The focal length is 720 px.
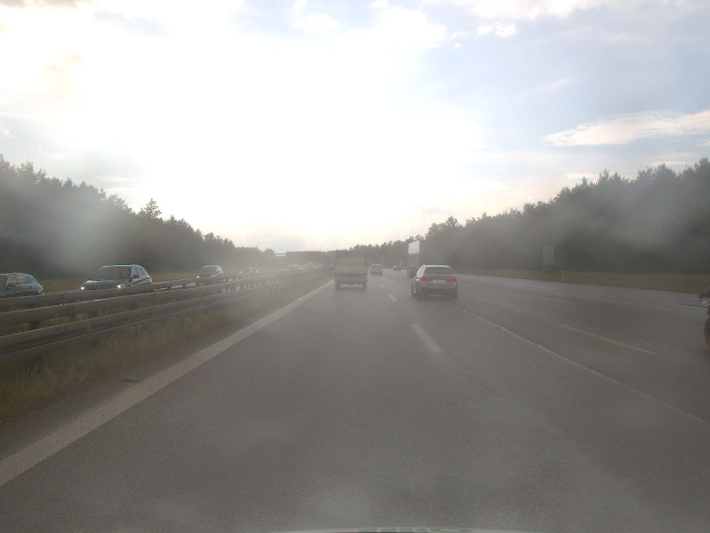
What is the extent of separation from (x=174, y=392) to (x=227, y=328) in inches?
329

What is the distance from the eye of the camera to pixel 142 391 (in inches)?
331

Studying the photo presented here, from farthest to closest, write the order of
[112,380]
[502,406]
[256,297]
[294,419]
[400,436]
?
[256,297] > [112,380] > [502,406] > [294,419] > [400,436]

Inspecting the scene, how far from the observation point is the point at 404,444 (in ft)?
19.5

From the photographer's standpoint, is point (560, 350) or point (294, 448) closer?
point (294, 448)

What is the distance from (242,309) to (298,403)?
42.6ft

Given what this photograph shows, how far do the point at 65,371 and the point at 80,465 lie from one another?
4.20 metres

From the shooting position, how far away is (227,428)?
6.56 metres

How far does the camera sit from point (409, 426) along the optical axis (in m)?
6.81

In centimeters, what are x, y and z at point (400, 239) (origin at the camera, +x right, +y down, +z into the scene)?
(476, -267, 7526)

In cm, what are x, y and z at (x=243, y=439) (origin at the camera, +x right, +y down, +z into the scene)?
(-96, 142, 623)

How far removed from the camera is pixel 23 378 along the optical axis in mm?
7968

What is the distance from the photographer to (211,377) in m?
9.59

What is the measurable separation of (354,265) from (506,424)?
124 feet

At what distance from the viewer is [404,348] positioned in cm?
1326

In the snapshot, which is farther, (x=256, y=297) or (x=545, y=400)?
(x=256, y=297)

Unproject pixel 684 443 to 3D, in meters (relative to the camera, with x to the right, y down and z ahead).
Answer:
(2.86, 1.45, 6.12)

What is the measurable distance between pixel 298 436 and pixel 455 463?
1402 millimetres

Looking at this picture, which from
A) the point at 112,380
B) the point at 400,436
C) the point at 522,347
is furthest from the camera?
the point at 522,347

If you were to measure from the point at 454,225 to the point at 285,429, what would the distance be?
2736 inches

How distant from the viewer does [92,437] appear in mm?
6303

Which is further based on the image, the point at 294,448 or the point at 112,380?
the point at 112,380

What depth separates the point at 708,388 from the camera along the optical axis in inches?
343
